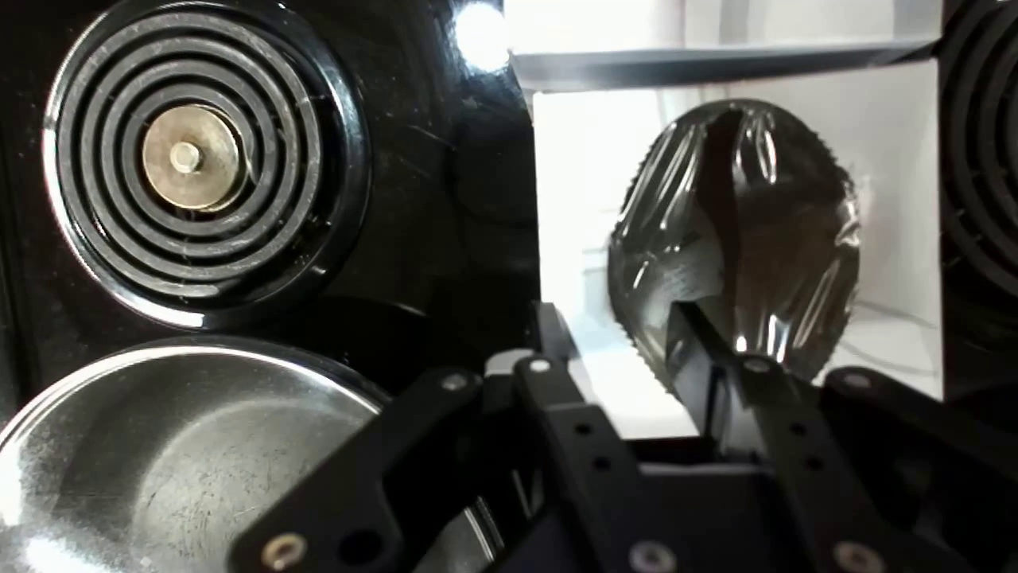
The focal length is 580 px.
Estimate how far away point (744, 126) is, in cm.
16.3
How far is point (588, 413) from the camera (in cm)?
10.3
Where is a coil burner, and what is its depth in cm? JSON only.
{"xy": [207, 150], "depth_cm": 30.6}
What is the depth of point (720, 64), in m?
0.169
